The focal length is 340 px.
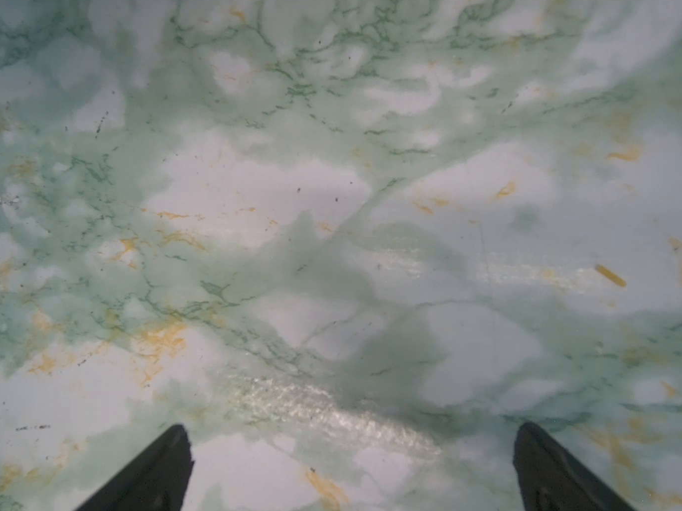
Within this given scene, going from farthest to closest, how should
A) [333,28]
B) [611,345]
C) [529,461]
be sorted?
1. [333,28]
2. [611,345]
3. [529,461]

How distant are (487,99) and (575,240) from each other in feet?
0.188

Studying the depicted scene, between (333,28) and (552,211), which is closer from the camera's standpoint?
(552,211)

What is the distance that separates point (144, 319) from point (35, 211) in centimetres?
9.3

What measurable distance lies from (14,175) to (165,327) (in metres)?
0.130

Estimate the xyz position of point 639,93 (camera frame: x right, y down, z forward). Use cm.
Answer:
(10.2, -5.2, 11.4)

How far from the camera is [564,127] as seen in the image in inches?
4.73

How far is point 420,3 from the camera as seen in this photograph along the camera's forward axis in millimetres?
133

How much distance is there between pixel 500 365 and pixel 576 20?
4.70 inches

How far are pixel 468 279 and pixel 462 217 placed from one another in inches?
0.88

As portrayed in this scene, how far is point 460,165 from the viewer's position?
129mm

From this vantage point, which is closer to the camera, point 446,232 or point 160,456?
point 160,456

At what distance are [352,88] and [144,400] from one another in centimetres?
17.1

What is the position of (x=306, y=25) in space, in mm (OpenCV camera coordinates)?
(-15, -94, 146)

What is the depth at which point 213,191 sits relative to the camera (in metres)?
0.157

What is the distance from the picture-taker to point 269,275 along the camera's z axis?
15.0 cm

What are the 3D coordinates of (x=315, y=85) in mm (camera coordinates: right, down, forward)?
(-11, -69, 144)

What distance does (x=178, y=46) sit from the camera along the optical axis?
163 mm

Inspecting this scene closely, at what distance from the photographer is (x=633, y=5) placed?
0.115 m

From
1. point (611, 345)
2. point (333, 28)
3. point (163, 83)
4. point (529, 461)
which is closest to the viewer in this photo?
point (529, 461)

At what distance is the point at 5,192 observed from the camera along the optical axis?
0.193 meters

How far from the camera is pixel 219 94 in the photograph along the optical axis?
15.7 centimetres

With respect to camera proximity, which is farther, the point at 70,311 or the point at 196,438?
the point at 70,311
